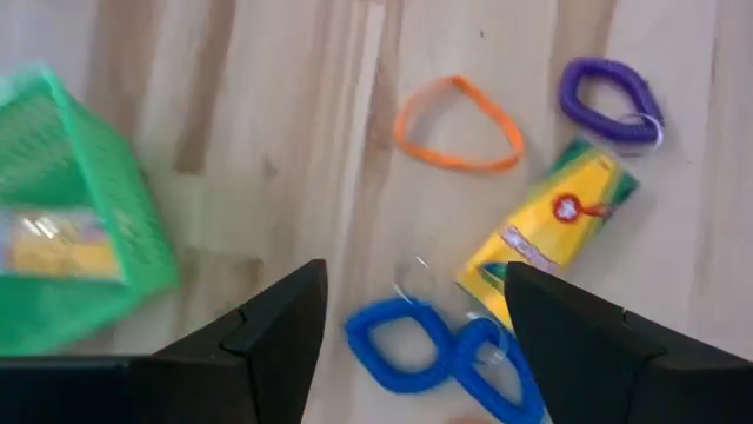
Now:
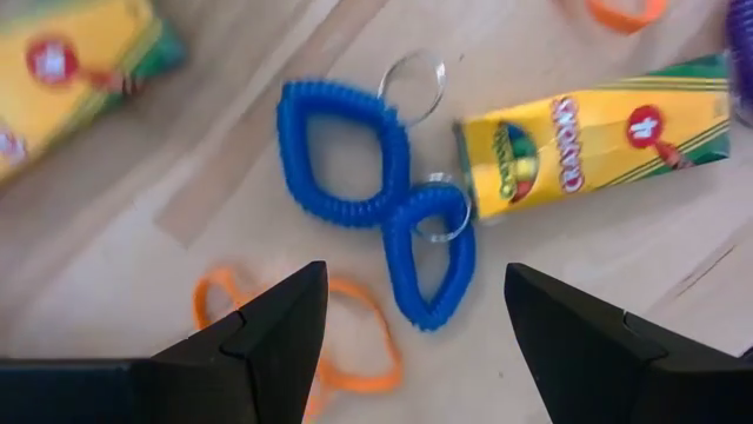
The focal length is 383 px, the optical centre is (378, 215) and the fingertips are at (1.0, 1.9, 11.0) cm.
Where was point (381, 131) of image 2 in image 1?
[415, 315]
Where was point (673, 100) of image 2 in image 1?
[572, 183]
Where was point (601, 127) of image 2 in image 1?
[541, 228]
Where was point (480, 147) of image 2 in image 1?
[478, 287]
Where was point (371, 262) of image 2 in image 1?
[464, 402]
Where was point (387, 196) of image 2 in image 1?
[444, 353]
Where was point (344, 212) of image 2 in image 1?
[425, 379]
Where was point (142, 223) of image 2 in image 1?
out of view
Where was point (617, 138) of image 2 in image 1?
[557, 226]
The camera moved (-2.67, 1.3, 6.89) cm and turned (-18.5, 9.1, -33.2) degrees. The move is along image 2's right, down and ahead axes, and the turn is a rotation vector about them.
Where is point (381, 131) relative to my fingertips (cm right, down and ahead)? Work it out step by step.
In image 1: (415, 315)
Lens distortion: small
With the camera's turn undone = (415, 315) rotated by (18.5, -9.1, 33.2) degrees = (332, 182)
Disparity in y = 182 − 131 = 51 px
Pixels from centre = 182 − 215 = -33 px
Depth = (focal length × move down − pixels from centre × move ahead) ÷ disparity = (383 × 1.3 − (-33) × 6.89) ÷ 51 = (497.9 − (-227.37)) ÷ 51 = 725.27 ÷ 51 = 14.2 cm
Right of the camera = (x − centre x) × depth ÷ focal length = (381 − 378) × 14.2 ÷ 383 = 0.1 cm
Down from the camera = (y − centre y) × depth ÷ focal length = (131 − 215) × 14.2 ÷ 383 = -3.1 cm
From the fingertips = (right, down, depth) − fingertips = (0.1, -3.1, 14.2) − (1.0, 1.9, 11.0) = (-0.9, -5.0, 3.2) cm
Would closing now pinch that exact spot? no
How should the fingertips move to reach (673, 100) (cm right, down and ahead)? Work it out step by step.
In image 1: (572, 183)
Lens distortion: small
With the camera's turn undone = (572, 183) rotated by (18.5, -9.1, 33.2) degrees = (529, 160)
Disparity in x = 529 − 673 = -144 px
Pixels from centre = 529 − 378 = 151 px
Depth = (focal length × move right − pixels from centre × move ahead) ÷ disparity = (383 × (-2.67) − 151 × 6.89) ÷ (-144) = (-1022.61 − 1040.39) ÷ (-144) = -2063 ÷ (-144) = 14.3 cm
Right of the camera ≈ 11.2 cm
Down from the camera ≈ -4.4 cm
From the fingertips = (right, down, depth) − fingertips = (11.2, -4.4, 14.3) − (1.0, 1.9, 11.0) = (10.2, -6.3, 3.3) cm
Would closing now pinch that exact spot? no
